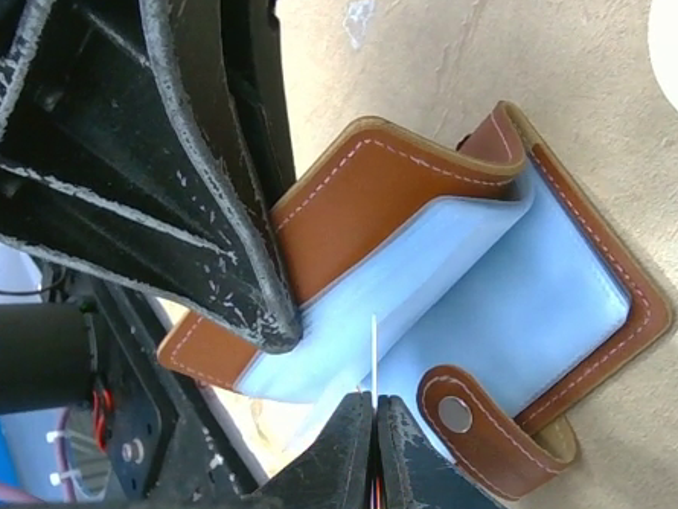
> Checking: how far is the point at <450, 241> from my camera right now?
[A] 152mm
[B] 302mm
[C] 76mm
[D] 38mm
[A]
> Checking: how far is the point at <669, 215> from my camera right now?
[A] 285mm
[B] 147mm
[B]
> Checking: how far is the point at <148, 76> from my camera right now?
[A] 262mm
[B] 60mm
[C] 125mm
[C]
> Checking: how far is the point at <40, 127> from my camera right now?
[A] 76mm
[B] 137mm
[B]
